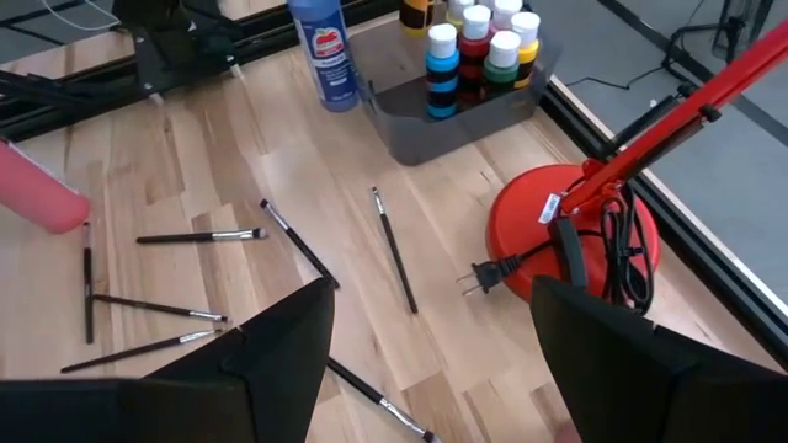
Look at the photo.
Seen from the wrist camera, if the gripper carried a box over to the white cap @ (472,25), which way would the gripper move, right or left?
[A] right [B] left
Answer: A
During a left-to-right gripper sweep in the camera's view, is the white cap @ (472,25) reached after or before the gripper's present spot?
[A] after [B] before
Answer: A
